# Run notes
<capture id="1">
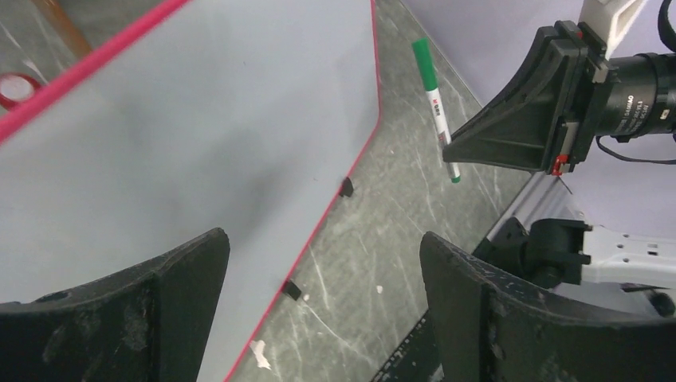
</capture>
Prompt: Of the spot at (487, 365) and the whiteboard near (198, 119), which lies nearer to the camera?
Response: spot at (487, 365)

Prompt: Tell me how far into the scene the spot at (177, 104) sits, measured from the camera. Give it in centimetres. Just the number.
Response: 20.1

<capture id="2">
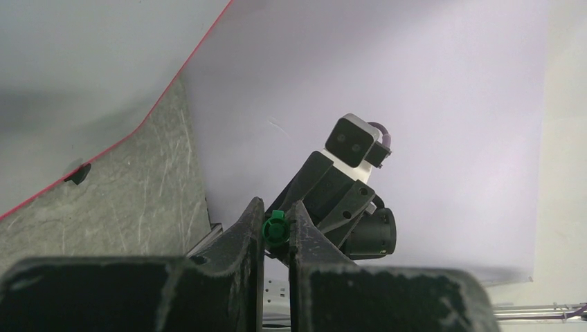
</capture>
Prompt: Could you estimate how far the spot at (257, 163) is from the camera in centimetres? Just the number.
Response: 79.0

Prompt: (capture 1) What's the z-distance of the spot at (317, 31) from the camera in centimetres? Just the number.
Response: 30.8

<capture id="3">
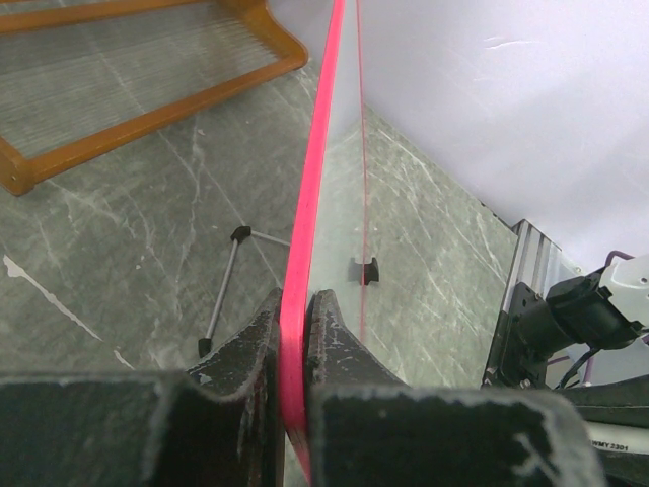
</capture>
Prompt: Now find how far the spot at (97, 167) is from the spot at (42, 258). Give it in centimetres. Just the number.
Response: 11.3

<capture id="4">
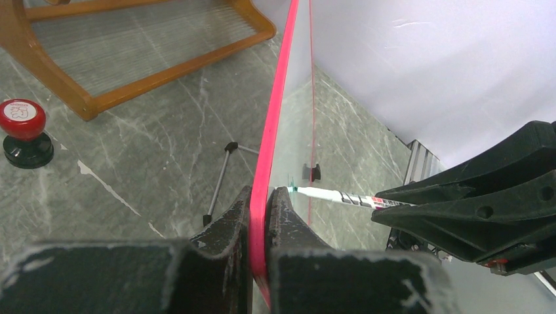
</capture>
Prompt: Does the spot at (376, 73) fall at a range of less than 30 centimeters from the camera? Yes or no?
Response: No

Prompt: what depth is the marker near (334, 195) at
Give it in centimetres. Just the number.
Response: 22.6

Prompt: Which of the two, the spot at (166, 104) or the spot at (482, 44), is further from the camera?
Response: spot at (482, 44)

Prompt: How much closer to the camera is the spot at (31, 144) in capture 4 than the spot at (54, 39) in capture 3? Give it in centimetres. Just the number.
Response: 20.0

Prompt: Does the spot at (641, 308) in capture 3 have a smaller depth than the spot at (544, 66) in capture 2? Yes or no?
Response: Yes

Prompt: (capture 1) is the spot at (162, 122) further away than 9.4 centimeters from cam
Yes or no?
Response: Yes

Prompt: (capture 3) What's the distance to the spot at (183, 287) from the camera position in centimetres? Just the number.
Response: 39.8

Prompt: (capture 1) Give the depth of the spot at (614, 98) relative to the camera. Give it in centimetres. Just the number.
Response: 23.3

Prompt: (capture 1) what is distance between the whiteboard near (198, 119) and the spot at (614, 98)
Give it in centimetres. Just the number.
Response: 27.9

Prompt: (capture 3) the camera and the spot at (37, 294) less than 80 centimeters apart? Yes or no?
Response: Yes

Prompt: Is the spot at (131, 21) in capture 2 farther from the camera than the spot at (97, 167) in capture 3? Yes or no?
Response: No

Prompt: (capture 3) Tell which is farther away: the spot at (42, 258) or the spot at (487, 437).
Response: spot at (42, 258)

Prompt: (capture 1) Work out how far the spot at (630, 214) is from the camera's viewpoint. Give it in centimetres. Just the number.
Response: 66.0

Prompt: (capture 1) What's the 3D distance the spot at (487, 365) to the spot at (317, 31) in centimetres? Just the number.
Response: 30.0

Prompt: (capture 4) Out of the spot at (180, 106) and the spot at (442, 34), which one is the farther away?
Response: spot at (442, 34)

